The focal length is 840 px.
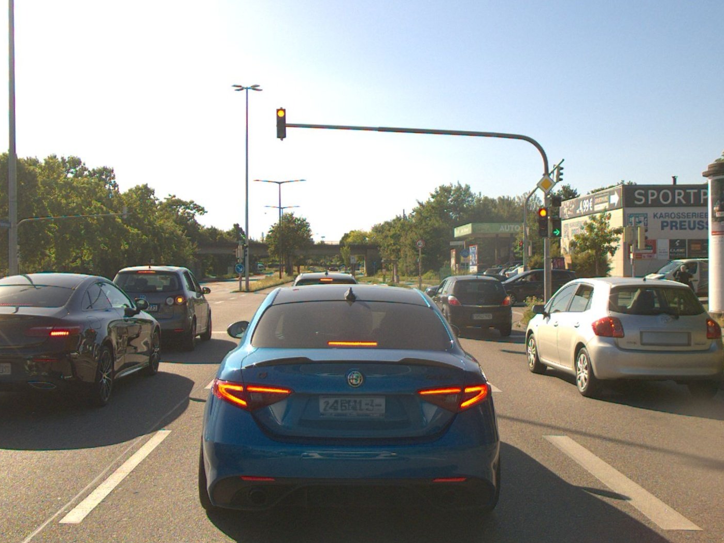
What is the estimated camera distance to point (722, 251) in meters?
22.8

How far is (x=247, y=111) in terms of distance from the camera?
201 ft

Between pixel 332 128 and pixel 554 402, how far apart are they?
1594cm

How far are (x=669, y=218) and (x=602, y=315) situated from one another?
161ft

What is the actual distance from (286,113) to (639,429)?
1765cm

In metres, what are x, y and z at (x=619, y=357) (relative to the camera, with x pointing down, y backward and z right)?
(1.00, -10.23, 3.13)

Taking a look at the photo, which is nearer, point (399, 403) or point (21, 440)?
point (399, 403)

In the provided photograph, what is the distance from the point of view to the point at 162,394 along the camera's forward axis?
34.3 ft

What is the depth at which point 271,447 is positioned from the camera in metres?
4.51

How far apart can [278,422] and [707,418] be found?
633 cm

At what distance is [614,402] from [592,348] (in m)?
0.82

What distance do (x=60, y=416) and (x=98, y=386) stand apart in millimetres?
665

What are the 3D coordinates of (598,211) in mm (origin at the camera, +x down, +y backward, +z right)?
(-4125, -60747, 17131)

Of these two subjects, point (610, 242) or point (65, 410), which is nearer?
point (65, 410)

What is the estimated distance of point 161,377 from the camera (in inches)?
473

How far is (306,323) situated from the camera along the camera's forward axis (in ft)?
15.5

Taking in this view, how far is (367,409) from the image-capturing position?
467 centimetres

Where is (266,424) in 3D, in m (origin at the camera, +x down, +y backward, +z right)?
(0.79, -4.50, -0.52)

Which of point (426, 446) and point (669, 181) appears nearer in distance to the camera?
point (426, 446)

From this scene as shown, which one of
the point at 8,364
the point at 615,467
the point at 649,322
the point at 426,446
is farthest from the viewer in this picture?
the point at 649,322

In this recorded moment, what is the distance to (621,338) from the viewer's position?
407 inches

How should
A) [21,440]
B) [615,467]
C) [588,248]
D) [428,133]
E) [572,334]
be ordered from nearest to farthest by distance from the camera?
[615,467], [21,440], [572,334], [428,133], [588,248]

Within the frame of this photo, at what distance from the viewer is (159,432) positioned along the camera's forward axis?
793 centimetres
